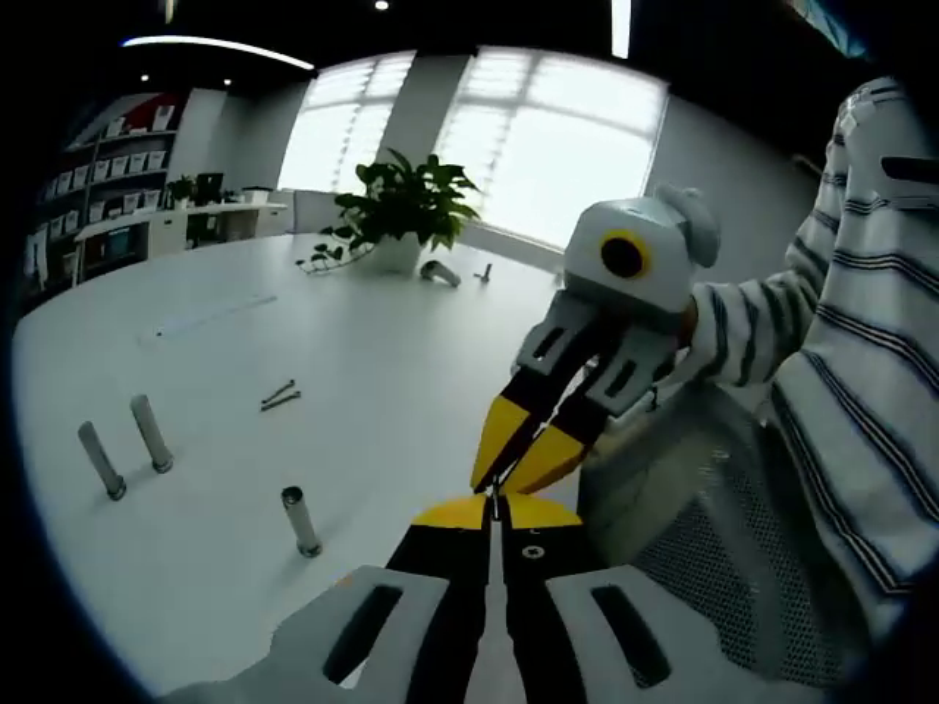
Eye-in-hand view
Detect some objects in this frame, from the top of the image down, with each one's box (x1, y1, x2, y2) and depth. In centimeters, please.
1. green potted plant: [310, 150, 478, 274], 73.8 cm
2. metal cylinder: [282, 487, 321, 557], 15.0 cm

